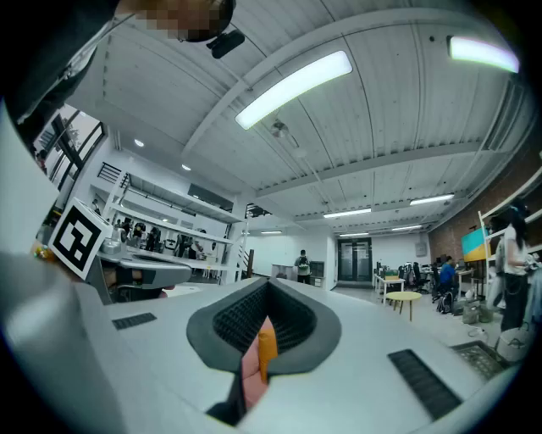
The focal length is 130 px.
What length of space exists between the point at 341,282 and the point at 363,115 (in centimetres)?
640.2

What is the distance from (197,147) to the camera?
2.03 metres

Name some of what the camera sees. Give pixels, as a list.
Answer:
- chair [251, 376]
- cushion [266, 348]

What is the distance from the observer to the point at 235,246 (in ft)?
8.16

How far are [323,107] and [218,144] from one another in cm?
172.3

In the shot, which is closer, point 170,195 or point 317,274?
point 170,195

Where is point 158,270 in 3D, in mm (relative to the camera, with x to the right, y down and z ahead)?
(-135, 69, 118)

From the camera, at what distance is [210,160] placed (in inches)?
94.29

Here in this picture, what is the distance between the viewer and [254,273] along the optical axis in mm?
6181

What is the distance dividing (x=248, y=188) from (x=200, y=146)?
1467 millimetres

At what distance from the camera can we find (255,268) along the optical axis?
623.8 cm

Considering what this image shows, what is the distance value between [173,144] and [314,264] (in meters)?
5.67

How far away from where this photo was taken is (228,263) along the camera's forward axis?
2349 millimetres

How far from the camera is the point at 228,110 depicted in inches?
54.50

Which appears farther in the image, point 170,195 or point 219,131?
point 219,131

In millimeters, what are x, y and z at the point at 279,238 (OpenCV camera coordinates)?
(401, 1190, 6087)

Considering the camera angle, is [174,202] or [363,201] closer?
[174,202]

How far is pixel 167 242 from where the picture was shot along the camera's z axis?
515.2 centimetres
